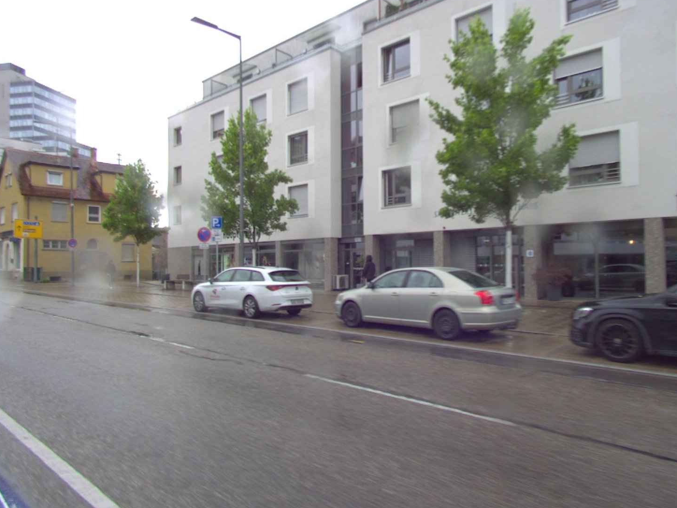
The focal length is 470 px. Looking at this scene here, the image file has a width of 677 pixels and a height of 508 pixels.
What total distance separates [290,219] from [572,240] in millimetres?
15583

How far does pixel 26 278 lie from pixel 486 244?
35507 millimetres

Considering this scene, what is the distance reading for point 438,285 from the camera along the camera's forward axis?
10740mm

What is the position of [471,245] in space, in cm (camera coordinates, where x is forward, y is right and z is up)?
(2058, 595, 35)

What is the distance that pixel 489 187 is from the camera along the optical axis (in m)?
14.3

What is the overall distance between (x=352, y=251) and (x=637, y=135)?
567 inches

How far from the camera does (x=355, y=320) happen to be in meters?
11.2

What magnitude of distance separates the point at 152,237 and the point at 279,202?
44.4ft

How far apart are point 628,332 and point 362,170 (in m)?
19.1

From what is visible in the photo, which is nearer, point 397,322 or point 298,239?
point 397,322

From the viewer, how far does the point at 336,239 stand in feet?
84.3

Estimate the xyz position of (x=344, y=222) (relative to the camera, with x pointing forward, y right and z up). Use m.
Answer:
(26.18, 0.40, 1.72)

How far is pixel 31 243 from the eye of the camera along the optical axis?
38.1 meters

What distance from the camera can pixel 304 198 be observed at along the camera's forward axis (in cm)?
2713

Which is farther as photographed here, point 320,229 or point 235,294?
point 320,229

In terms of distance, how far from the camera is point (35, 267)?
38316 millimetres

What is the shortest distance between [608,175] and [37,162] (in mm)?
44225

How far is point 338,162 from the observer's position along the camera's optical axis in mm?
25908

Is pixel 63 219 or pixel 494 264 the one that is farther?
pixel 63 219

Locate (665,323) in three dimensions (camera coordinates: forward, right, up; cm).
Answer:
(667, 484, -100)

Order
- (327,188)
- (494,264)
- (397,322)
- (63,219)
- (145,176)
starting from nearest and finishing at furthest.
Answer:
(397,322) → (494,264) → (327,188) → (145,176) → (63,219)

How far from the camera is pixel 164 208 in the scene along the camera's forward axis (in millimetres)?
31793

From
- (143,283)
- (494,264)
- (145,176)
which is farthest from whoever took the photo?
(143,283)
